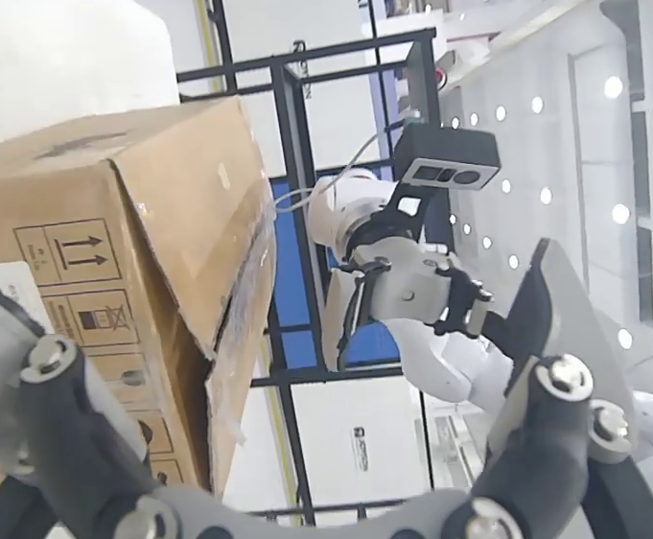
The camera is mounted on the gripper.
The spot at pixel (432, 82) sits 38.9 in from the camera.
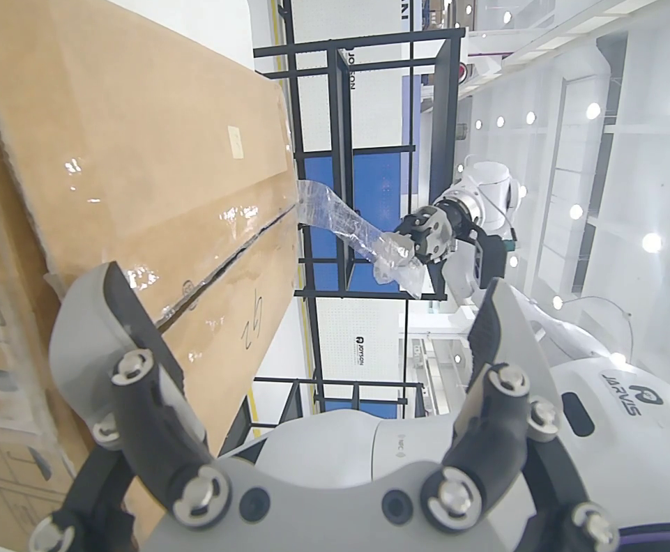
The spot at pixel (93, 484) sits 2.8 in from the camera.
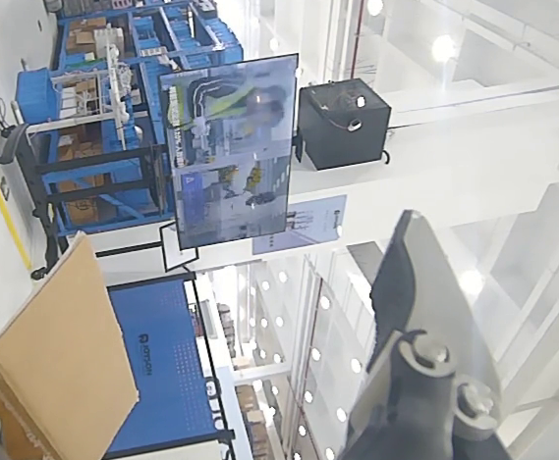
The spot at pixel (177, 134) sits 107.7 in from the camera.
